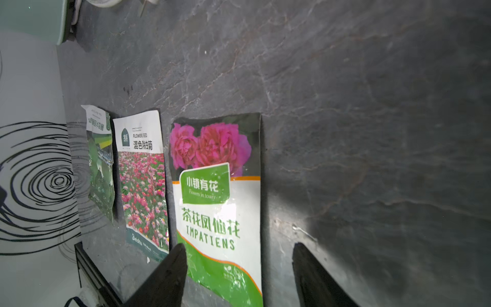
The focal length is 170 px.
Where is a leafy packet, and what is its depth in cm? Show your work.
Position in the image: (99, 133)
Edges: (95, 106), (104, 214)
Size in pixels = sqrt((104 - 95)^2 + (214 - 106)^2) = 108 px
Actual size: about 17.8 cm
Depth = focal length * actual size / size in pixels = 170 * 17.8 / 108 = 28.0 cm
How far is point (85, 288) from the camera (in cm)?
45.7
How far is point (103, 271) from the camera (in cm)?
37.5
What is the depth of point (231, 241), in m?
0.138
